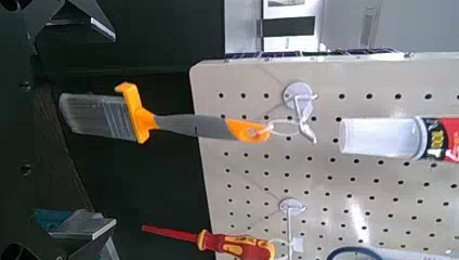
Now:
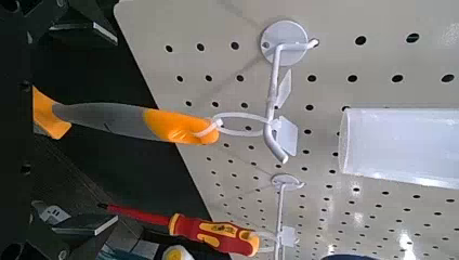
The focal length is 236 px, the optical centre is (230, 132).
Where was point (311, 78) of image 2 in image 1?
[313, 118]
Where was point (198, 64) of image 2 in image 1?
[239, 107]
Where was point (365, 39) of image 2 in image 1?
[344, 96]
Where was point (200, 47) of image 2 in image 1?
[243, 95]
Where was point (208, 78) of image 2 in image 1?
[244, 116]
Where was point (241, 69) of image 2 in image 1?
[268, 111]
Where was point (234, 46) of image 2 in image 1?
[265, 95]
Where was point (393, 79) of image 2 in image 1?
hidden
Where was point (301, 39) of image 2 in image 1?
[308, 93]
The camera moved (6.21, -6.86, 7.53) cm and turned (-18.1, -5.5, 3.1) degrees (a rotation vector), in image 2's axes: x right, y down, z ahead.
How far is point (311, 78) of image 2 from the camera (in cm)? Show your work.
In image 1: (313, 118)
Lens distortion: small
Corrected for the turn = (313, 118) rotated by (18.1, 5.5, -3.1) degrees = (344, 31)
Disparity in y = 31 − 78 = -47 px
Pixels from centre = 31 − 132 = -101 px
Depth = (focal length × move down − pixels from centre × move ahead) / disparity = (236 × (-6.86) − (-101) × 7.53) / (-47) = (-1618.96 − (-760.53)) / (-47) = -858.43 / (-47) = 18.3 cm
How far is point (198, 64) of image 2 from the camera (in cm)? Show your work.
In image 1: (239, 107)
Lens distortion: small
Corrected for the turn = (239, 107) rotated by (18.1, 5.5, -3.1) degrees = (260, 24)
Disparity in x = 260 − 198 = 62 px
Pixels from centre = 260 − 230 = 30 px
Depth = (focal length × move right − pixels from centre × move ahead) / disparity = (236 × 6.21 − 30 × 7.53) / 62 = (1465.56 − 225.9) / 62 = 1239.66 / 62 = 20.0 cm
